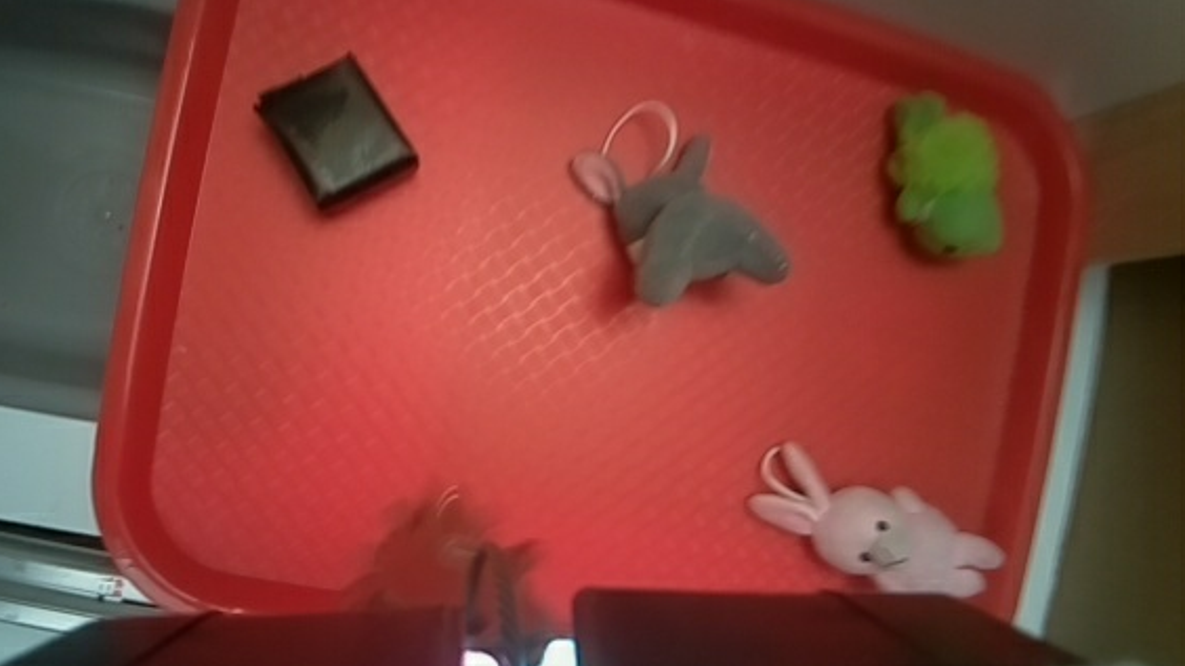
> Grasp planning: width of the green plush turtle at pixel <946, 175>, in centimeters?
About 4.8cm.
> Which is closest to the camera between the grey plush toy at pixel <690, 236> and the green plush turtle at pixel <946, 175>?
Should be the grey plush toy.
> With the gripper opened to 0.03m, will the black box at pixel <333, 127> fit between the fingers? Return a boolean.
false
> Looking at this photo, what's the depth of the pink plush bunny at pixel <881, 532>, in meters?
0.290m, roughly.
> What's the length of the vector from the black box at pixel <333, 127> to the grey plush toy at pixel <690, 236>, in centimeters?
Somewhere around 13.7cm.
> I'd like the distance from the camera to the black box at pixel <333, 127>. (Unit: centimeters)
Roughly 25.4cm from the viewpoint.
